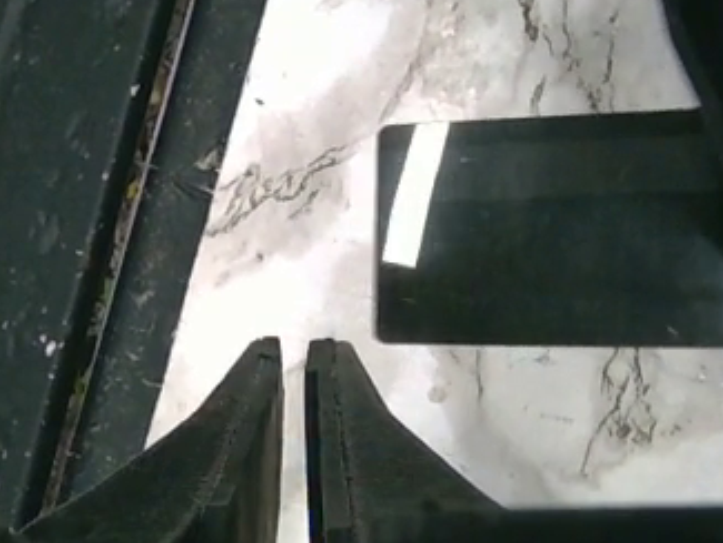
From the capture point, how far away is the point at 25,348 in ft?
0.786

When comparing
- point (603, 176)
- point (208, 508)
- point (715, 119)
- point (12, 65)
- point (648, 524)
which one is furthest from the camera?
point (12, 65)

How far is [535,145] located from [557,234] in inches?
0.86

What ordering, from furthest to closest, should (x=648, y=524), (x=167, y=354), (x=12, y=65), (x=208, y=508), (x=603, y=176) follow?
(x=12, y=65) → (x=167, y=354) → (x=603, y=176) → (x=208, y=508) → (x=648, y=524)

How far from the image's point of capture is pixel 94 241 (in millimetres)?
238

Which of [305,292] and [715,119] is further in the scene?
[305,292]

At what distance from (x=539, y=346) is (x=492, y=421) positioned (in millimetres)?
20

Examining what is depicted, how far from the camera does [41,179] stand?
24.4cm

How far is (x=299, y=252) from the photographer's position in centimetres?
22.0

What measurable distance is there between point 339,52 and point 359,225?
46 millimetres

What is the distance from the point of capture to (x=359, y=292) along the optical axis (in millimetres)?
215

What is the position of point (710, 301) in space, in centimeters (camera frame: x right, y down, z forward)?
(7.6, 0.6, 19.3)

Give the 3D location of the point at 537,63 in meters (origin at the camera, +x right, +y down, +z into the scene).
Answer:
(0.042, -0.050, 0.209)

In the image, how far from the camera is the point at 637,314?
7.75 inches

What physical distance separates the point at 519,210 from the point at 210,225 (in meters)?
0.079

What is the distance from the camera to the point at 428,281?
21.0cm

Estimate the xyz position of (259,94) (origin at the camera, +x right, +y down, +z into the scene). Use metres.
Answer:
(-0.027, -0.046, 0.227)

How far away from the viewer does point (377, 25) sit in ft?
0.725

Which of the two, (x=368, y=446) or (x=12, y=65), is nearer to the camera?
(x=368, y=446)

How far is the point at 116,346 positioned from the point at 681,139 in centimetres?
15.2

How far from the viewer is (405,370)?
0.688 feet

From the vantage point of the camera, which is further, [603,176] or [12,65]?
[12,65]

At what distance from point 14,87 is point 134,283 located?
70mm
